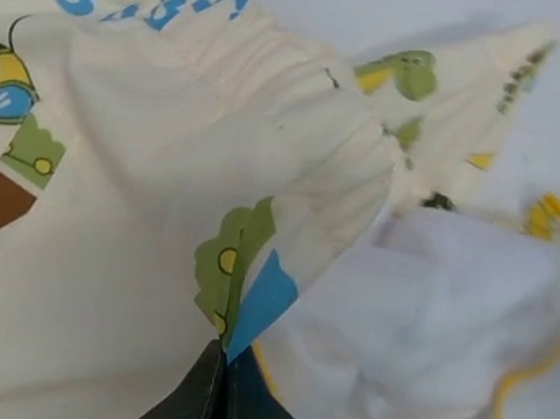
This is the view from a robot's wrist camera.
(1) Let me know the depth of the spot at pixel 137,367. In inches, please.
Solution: Somewhere near 11.0 inches.
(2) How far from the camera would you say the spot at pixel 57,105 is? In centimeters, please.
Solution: I'd estimate 28.4 centimeters.
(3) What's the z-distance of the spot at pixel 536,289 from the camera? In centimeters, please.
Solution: The depth is 36.8 centimeters.
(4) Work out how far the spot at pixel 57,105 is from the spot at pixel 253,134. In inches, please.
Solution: Close to 3.4 inches.
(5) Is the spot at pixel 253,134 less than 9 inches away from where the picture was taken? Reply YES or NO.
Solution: NO
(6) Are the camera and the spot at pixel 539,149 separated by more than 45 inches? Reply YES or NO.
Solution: NO
